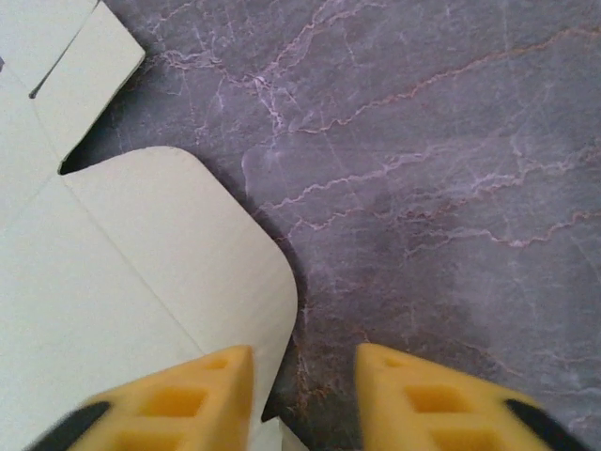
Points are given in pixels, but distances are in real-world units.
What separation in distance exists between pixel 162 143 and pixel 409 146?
0.257 ft

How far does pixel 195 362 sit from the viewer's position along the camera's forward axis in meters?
0.080

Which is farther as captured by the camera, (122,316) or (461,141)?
(122,316)

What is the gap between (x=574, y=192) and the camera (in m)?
0.091

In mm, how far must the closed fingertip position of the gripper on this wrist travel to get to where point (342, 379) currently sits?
18

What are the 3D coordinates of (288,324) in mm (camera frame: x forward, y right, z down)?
(108, -5, 30)

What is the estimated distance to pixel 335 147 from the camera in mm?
106

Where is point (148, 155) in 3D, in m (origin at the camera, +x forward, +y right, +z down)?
(0.120, -0.051, -0.022)

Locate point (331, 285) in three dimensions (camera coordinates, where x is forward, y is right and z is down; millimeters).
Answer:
(106, 8, 18)

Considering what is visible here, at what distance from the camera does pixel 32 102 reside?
0.134 meters

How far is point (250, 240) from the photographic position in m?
0.110

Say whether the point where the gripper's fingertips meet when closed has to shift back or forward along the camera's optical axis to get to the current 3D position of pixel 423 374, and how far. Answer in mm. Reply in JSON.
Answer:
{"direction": "back", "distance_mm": 20}

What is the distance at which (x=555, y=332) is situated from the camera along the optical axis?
9.2 centimetres

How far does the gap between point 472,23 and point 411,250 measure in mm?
63

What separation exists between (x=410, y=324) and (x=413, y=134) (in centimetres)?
5.2

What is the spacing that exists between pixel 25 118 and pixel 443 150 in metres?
0.147

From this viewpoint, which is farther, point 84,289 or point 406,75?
point 84,289

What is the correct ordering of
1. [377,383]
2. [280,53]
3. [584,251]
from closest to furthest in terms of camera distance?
[377,383] → [584,251] → [280,53]

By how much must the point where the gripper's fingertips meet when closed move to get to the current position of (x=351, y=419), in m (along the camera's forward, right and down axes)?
(0.011, 0.013, 0.021)

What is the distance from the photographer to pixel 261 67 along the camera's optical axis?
0.369ft

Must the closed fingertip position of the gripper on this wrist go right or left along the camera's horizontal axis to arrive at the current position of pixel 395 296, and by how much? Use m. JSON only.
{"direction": "right", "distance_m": 0.025}

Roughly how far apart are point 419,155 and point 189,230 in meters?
0.072

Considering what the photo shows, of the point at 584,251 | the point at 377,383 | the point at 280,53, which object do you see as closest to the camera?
the point at 377,383

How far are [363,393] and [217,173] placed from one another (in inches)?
2.96

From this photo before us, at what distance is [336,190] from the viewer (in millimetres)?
106

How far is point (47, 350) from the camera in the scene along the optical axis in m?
0.128
